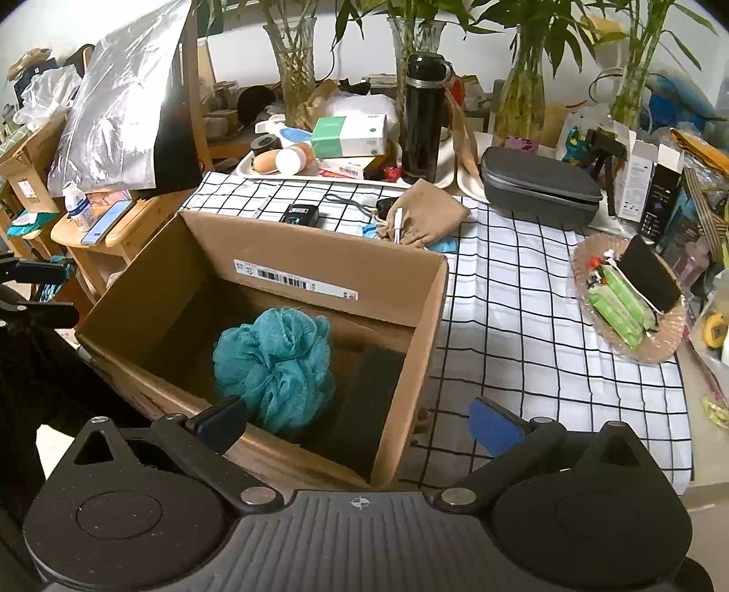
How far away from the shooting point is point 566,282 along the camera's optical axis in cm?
43.2

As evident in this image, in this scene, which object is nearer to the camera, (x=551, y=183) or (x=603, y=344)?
(x=603, y=344)

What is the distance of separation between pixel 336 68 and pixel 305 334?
1173mm

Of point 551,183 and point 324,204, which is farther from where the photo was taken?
point 324,204

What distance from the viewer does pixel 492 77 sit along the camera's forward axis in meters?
0.844

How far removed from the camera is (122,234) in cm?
61.2

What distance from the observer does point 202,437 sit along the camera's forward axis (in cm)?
8.8

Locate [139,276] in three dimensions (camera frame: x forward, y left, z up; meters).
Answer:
(0.267, 0.205, 0.037)

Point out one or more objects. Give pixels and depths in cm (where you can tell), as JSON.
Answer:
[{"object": "dark flat sponge", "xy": [364, 401], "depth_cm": 26.7}, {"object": "glass dish", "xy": [613, 340]}, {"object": "open cardboard box", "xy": [423, 328]}, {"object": "teal mesh bath pouf", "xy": [275, 364]}, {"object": "tan drawstring pouch", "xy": [423, 213], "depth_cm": 47.1}]

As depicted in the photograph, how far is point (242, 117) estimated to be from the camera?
93.4cm

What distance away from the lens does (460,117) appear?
20.44 inches

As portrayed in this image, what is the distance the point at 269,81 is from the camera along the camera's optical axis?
108.2 centimetres

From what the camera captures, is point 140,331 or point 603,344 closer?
point 140,331

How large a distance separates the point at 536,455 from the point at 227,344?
26.4 cm

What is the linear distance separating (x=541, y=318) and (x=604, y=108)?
0.544 m

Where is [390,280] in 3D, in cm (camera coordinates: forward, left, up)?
(26.9, -2.3, 2.9)

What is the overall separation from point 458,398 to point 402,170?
42.8 cm

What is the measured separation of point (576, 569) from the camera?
33mm
